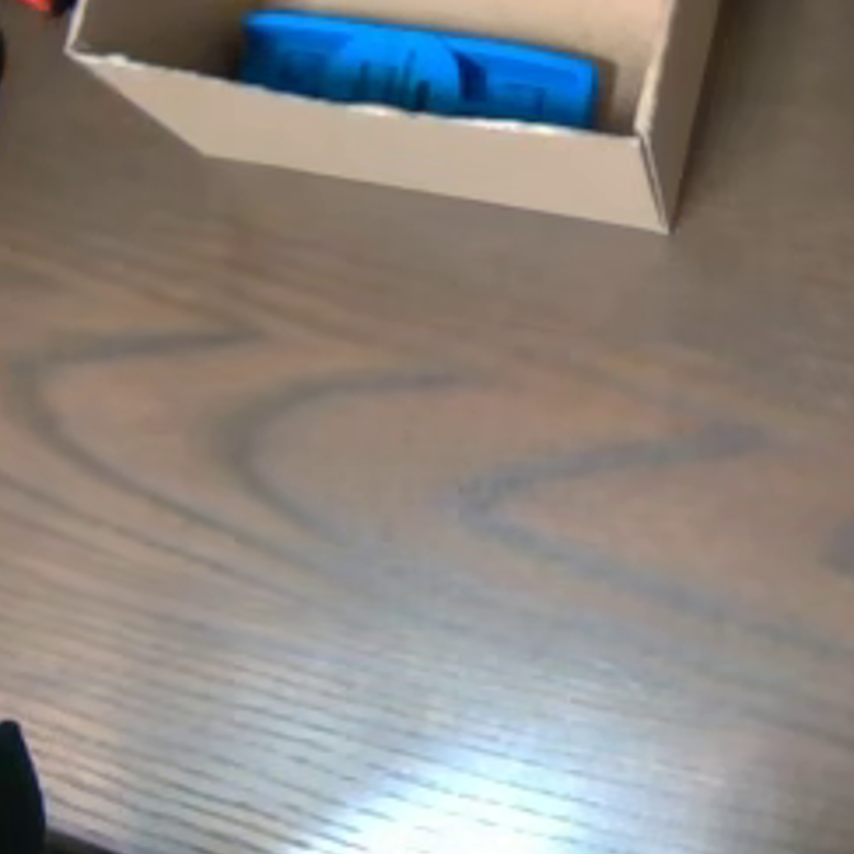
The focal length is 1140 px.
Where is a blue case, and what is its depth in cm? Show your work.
Location: (355, 61)
Edges: (246, 46), (596, 96)
Size in pixels = √((596 − 246)² + (96 − 46)²) = 354 px
Real size ≈ 14.0 cm
Distance = focal length × real size ÷ size in pixels = 1140 × 14.0 ÷ 354 = 45.1 cm
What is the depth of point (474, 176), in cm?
40.4
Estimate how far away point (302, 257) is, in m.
0.44
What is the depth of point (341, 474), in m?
0.43
